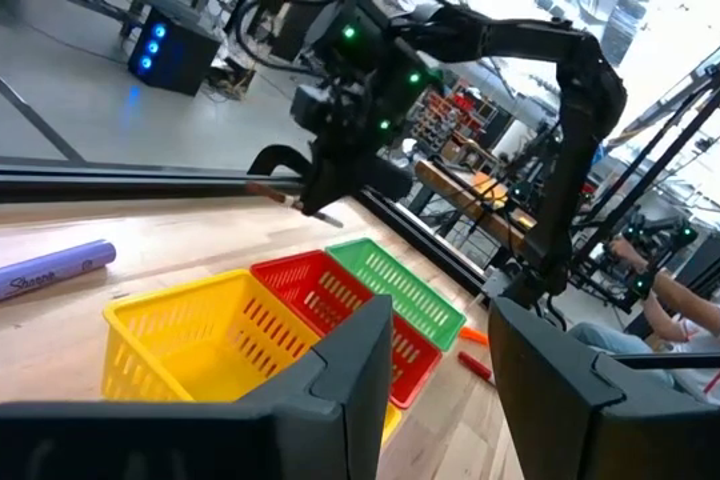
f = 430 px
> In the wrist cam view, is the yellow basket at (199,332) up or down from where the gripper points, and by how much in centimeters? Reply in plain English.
According to the wrist camera, the yellow basket at (199,332) sits relative to the claw's center line at 10.0 cm down.
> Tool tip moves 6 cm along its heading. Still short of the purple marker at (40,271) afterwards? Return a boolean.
true
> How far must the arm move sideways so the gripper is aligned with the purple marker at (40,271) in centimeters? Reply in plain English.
To be in line with the purple marker at (40,271), the fingertips should slide 23.6 cm to the left.
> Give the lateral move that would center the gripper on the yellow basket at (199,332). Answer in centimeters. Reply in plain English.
Laterally, the yellow basket at (199,332) lies away from the gripper tips by 15.3 cm to the left.
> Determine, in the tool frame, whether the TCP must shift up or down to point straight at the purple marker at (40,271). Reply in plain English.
In the gripper's own frame, the vertical direction toward the purple marker at (40,271) is down.
